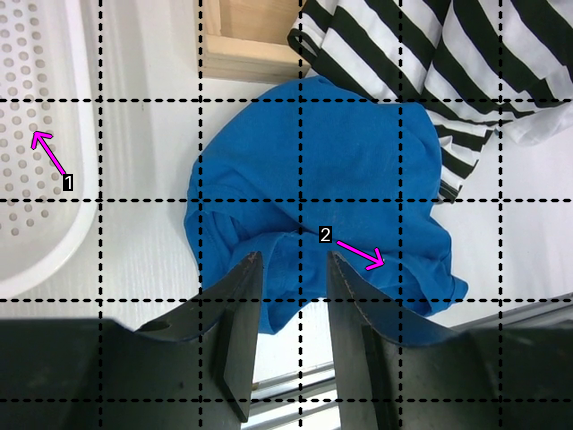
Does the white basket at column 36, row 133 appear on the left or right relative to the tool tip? Left
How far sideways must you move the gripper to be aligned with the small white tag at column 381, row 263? Right 9.3 cm
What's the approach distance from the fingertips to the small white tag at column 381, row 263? 12.0 cm
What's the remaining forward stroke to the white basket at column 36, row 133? 15.2 cm
